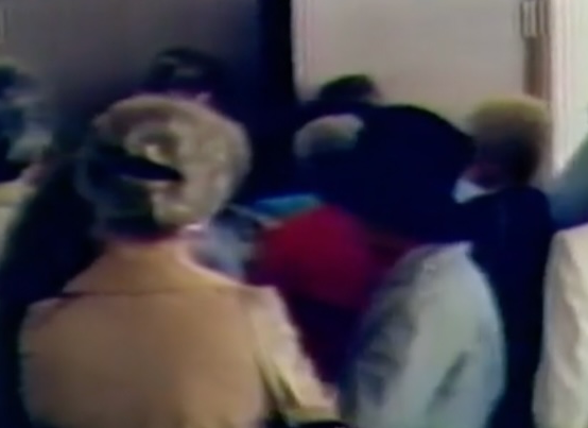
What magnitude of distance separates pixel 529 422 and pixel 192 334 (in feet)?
5.22

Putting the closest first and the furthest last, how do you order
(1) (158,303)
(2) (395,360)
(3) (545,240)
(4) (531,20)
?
(1) (158,303) < (2) (395,360) < (3) (545,240) < (4) (531,20)

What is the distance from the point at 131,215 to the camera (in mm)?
3072

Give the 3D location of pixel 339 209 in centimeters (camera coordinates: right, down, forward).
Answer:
(8, -1, 370)

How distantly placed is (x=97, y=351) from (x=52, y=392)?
0.10 meters

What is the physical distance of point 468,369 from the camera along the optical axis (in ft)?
12.2

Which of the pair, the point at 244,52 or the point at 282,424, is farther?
the point at 244,52

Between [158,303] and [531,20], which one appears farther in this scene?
[531,20]

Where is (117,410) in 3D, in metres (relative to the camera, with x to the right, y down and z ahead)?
(-0.26, 0.28, 3.02)

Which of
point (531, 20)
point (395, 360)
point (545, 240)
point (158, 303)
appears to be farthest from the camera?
point (531, 20)

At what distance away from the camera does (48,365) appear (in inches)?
121

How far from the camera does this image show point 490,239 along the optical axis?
435 centimetres

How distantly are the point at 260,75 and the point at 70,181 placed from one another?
12.4ft

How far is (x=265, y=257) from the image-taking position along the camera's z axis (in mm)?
3717

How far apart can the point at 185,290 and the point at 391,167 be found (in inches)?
29.5

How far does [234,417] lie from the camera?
119 inches

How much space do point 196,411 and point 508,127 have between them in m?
1.63

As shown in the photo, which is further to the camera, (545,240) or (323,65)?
(323,65)

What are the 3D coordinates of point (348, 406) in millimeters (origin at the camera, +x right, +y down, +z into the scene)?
(95, 335, 3633)

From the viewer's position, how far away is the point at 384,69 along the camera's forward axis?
6.74m

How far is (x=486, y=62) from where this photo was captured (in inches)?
265

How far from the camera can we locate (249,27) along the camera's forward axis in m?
6.94

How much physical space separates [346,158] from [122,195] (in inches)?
29.2
